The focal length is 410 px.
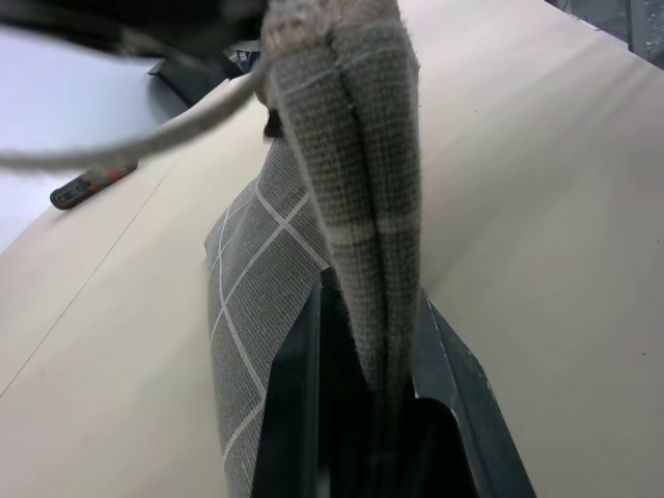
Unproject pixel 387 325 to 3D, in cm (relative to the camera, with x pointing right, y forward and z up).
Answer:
(0.8, 6.1, -1.1)

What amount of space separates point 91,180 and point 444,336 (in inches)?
21.30

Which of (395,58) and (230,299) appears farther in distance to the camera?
(230,299)

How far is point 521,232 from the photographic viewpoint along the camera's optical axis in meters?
0.175

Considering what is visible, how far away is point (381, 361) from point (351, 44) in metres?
0.045

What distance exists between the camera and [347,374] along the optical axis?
6.0cm

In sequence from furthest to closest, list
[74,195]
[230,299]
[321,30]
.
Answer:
[74,195]
[230,299]
[321,30]

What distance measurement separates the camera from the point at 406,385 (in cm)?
6.0

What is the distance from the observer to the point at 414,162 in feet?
0.194

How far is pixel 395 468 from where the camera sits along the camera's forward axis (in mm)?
63

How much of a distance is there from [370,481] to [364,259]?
3.5 cm

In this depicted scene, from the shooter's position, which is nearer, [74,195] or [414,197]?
[414,197]

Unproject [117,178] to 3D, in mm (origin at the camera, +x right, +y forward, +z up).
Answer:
(-273, 521, 92)

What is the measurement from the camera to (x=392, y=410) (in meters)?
0.062

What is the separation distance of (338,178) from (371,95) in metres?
0.012

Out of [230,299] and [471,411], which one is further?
[230,299]

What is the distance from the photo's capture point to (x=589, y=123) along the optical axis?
210mm

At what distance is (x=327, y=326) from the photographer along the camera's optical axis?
6.7 cm

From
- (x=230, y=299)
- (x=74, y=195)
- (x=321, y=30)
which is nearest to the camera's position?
(x=321, y=30)

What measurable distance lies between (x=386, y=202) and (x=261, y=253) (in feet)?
0.285

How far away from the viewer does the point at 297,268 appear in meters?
0.126

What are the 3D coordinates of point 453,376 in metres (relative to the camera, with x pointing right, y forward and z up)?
(0.018, 0.061, -0.019)

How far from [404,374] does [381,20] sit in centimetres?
5.1
